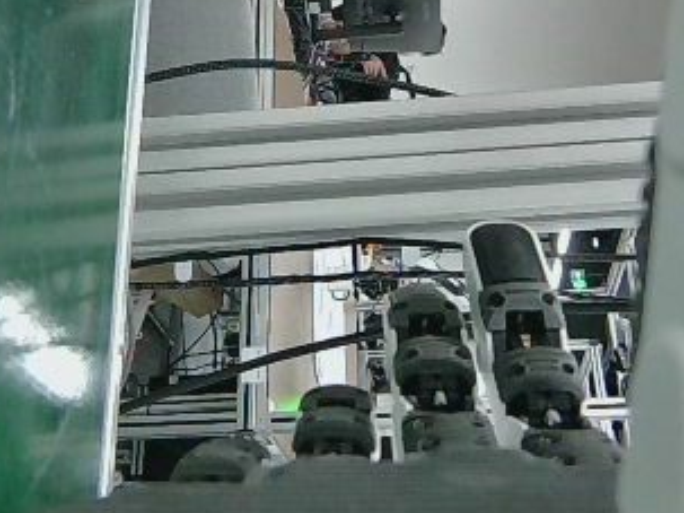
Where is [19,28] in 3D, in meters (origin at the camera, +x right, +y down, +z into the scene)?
(-0.075, -0.053, 0.241)

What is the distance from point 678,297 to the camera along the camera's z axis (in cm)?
6.8

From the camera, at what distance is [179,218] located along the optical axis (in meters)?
0.468

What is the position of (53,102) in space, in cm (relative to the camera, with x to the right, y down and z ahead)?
(-7.3, -3.9, 26.3)

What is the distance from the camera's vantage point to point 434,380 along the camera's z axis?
21.5 centimetres

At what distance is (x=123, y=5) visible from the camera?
331 mm

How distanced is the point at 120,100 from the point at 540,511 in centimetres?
26.1

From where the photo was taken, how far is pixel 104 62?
0.309 meters

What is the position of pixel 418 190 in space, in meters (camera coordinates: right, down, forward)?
(0.034, -0.029, 0.460)

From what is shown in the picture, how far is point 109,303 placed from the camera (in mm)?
307

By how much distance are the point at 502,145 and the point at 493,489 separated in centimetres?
37.3

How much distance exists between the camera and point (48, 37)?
26.0 centimetres

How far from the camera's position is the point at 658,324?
69 mm

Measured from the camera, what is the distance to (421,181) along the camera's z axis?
1.495ft
